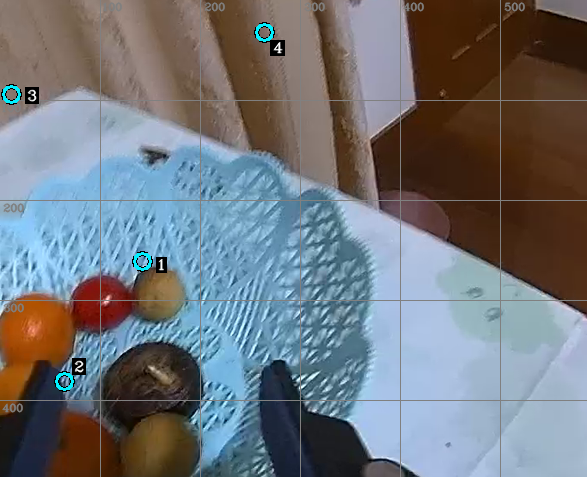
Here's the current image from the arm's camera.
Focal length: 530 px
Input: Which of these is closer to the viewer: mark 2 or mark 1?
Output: mark 2
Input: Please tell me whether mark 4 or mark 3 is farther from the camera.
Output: mark 4
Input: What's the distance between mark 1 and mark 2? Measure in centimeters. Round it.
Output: 7
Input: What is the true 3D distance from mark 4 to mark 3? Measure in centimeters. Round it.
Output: 41
